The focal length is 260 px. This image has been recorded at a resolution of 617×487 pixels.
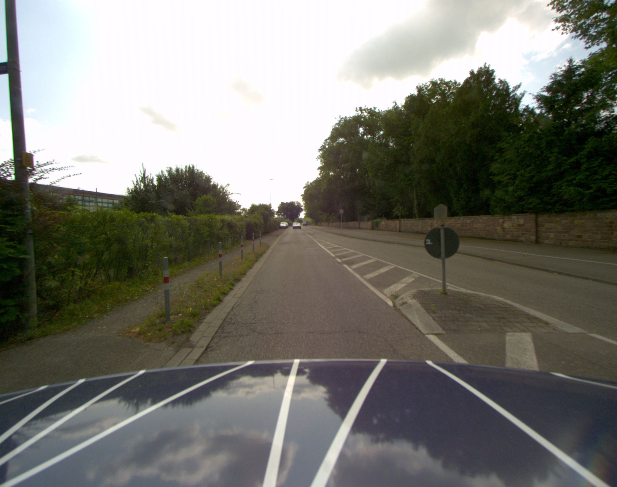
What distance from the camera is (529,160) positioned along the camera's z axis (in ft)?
42.9

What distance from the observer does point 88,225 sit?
478cm

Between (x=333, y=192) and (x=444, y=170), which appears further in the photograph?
(x=333, y=192)

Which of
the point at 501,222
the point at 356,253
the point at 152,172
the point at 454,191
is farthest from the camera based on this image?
the point at 152,172

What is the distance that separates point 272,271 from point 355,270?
9.15 ft

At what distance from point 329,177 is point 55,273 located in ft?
205

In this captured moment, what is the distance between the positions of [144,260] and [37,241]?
3.48 meters

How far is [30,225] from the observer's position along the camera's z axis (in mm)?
3350

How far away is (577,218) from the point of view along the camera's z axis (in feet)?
39.1

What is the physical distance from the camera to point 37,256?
146 inches

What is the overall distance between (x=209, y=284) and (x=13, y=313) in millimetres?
3739

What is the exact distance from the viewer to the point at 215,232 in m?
12.0

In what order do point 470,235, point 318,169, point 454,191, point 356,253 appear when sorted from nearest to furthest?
point 356,253, point 470,235, point 454,191, point 318,169

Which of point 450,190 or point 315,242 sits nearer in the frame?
point 315,242

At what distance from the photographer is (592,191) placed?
11.3 m

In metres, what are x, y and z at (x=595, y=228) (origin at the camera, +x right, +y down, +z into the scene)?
(11.89, -0.64, 11.26)

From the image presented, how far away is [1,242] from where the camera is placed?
3.02 meters

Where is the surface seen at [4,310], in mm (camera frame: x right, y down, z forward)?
(-3983, 875, 3222)

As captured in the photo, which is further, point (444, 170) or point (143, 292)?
point (444, 170)

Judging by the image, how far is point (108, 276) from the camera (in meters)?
5.92

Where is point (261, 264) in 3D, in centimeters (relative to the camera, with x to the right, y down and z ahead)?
(-193, 84, 1020)

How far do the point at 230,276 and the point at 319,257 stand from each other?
177 inches

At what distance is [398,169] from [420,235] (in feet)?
22.1
